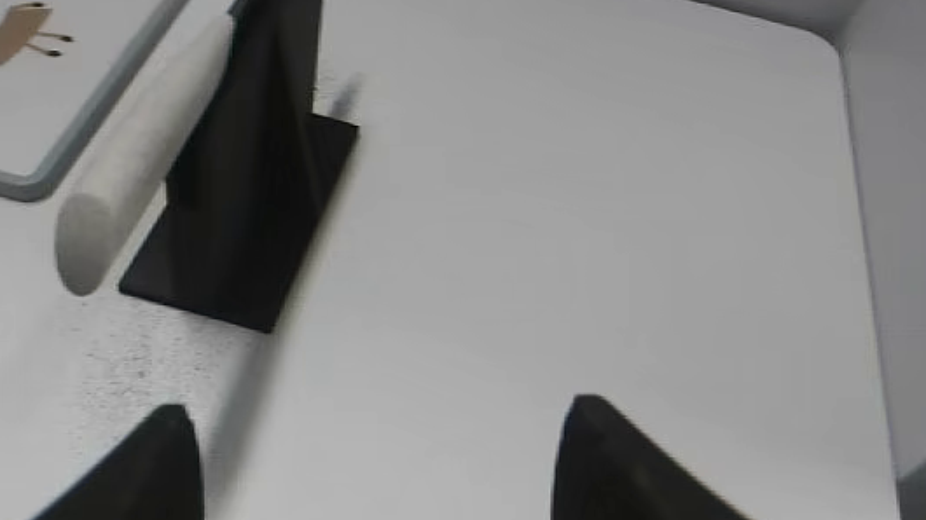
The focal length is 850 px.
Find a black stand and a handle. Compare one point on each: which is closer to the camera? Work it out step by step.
Black stand: pixel (255, 173), depth ≈ 40.9 cm
Handle: pixel (100, 213), depth ≈ 25.5 cm
Depths: 25.5 < 40.9
Closer: handle
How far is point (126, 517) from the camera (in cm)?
8.7
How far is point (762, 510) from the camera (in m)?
0.390
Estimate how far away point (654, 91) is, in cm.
56.8
